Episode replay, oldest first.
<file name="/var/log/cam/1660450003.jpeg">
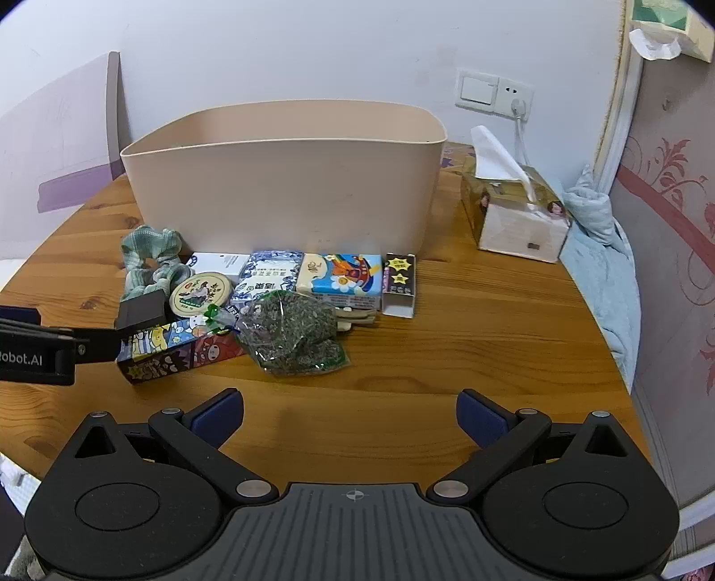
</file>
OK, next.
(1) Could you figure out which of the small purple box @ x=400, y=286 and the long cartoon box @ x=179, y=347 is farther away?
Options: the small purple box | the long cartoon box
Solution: the small purple box
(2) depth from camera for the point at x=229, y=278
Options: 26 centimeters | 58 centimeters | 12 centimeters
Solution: 26 centimeters
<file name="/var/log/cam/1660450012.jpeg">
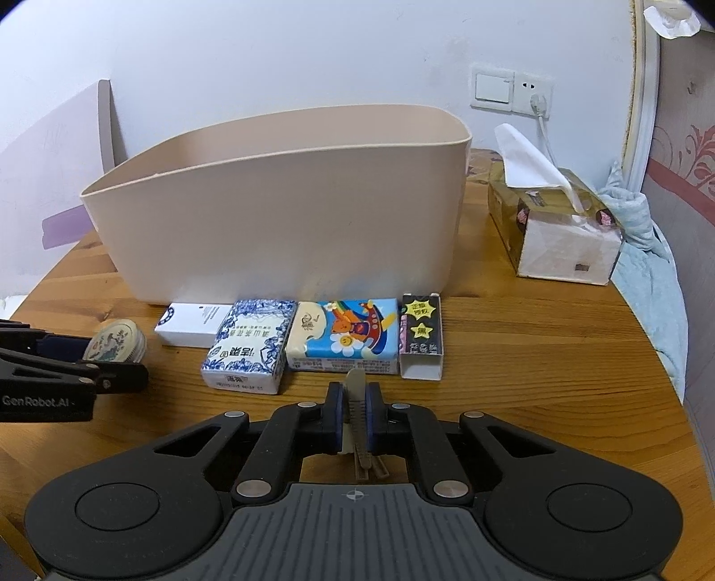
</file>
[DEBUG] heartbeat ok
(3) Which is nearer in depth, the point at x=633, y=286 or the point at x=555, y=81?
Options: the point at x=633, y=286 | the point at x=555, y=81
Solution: the point at x=633, y=286
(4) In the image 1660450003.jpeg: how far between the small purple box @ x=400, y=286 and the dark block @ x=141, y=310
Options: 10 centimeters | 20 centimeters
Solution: 20 centimeters
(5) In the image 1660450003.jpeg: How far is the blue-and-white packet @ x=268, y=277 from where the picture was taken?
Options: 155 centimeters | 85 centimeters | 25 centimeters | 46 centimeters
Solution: 25 centimeters
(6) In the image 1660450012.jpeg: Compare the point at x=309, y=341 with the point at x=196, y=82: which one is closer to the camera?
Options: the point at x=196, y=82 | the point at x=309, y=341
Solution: the point at x=309, y=341
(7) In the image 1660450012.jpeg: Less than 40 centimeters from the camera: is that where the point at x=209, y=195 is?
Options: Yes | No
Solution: Yes
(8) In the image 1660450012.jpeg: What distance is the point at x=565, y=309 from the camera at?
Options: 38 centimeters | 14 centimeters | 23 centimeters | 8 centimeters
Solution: 23 centimeters
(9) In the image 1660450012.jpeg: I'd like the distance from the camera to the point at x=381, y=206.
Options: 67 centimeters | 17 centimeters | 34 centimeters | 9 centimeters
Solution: 17 centimeters
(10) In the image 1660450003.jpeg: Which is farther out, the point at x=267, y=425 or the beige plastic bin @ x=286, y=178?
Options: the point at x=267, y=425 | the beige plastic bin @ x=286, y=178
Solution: the beige plastic bin @ x=286, y=178
